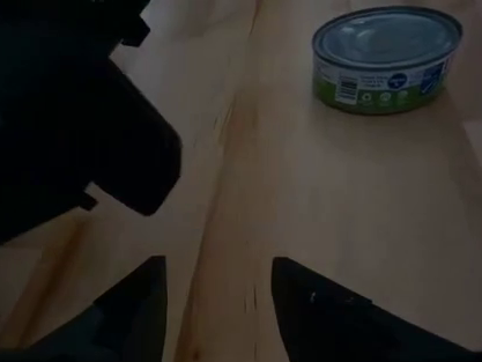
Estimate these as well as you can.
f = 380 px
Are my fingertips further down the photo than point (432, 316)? No
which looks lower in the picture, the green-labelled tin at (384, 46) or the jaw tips The jaw tips
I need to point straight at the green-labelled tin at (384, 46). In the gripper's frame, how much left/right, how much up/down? Right by 10.8cm, up by 7.3cm
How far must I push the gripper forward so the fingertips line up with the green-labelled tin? 15.2cm
